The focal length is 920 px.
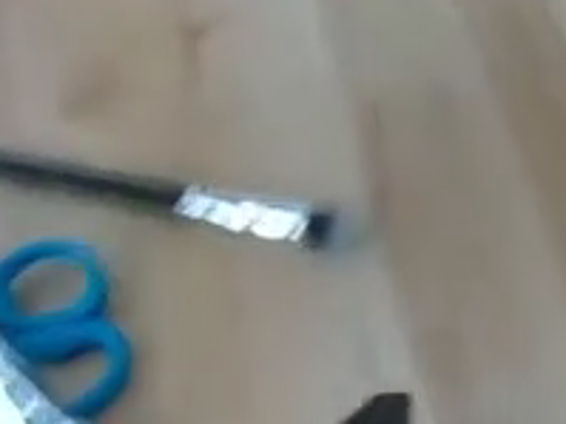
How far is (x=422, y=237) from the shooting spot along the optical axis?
9.93 inches

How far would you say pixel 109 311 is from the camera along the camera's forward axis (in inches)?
10.80

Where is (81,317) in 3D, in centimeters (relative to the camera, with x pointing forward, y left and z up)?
(27.0, 5.6, -3.0)

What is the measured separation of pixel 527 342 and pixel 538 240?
0.097 ft

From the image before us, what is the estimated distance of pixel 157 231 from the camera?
283 mm

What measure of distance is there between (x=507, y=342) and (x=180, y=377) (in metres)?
0.089

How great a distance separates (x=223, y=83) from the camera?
305 mm

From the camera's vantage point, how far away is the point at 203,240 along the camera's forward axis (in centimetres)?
27.7

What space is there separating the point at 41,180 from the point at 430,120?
124 mm

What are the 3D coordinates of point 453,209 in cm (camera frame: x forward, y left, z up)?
(25.3, -4.8, 0.1)

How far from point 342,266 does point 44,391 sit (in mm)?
89

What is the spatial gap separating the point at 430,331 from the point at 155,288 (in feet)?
0.273

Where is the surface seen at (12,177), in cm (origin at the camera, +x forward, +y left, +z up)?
(31.2, 8.4, 1.0)

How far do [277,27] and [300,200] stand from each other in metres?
0.068

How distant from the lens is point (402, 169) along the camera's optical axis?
0.266 meters

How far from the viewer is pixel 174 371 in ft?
0.844

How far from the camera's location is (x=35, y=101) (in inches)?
12.93

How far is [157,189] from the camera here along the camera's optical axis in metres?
0.285
